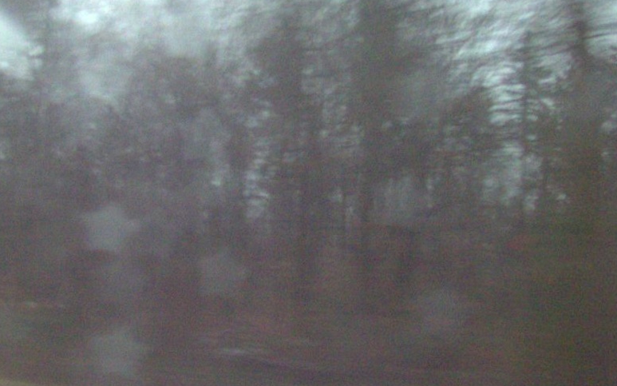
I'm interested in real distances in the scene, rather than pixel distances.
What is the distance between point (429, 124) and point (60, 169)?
616 inches

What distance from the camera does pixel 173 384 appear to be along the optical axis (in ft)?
40.5

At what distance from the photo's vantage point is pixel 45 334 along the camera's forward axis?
17111 millimetres

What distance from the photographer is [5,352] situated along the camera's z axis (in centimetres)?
1463

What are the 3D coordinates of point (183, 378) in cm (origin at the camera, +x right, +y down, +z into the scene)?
(-201, 288, 1246)

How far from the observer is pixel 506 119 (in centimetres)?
1158

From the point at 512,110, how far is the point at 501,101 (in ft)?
0.67

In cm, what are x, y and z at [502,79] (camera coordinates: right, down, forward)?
(251, -145, 1148)

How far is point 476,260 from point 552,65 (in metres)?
3.82

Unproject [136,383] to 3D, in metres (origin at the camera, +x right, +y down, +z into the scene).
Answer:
(-2.72, 2.93, 12.20)

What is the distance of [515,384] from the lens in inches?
422

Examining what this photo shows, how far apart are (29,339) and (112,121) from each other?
7.62m

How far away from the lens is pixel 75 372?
13323 millimetres

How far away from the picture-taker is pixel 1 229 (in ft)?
73.7

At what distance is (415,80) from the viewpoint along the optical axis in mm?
10447

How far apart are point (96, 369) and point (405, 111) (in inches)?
260

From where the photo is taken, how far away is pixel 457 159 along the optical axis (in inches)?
401
